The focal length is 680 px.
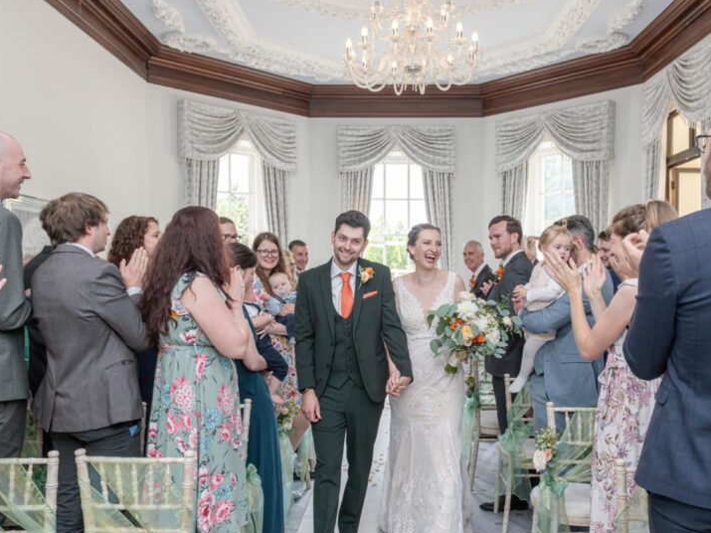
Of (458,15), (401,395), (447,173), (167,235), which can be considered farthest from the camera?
(447,173)

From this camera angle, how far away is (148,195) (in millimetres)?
8048

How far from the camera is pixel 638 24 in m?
7.12

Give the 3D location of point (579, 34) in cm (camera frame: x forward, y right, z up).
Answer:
(750, 250, 259)

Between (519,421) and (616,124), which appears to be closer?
(519,421)

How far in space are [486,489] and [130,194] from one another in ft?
16.0

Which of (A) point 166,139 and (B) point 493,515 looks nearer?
(B) point 493,515

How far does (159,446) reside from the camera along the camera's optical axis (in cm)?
287

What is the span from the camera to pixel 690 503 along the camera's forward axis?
4.90ft

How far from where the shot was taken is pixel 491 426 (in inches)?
250

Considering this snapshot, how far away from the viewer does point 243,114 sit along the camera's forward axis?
9.12 m

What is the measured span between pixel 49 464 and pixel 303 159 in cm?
794

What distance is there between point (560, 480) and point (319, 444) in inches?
47.7

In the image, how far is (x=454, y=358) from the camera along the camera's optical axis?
11.8ft

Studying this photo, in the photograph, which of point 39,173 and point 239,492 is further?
point 39,173

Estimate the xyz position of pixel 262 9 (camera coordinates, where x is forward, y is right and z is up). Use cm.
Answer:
(729, -97, 269)

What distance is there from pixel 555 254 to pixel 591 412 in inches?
39.4

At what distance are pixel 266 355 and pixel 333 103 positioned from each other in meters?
6.82

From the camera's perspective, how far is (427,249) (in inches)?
147

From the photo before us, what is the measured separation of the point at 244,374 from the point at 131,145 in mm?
4811

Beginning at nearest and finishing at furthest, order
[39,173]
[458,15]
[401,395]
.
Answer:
[401,395], [39,173], [458,15]

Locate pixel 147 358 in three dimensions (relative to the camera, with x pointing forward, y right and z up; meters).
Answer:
(3.35, -1.00, -0.45)

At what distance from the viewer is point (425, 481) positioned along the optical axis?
3.63m
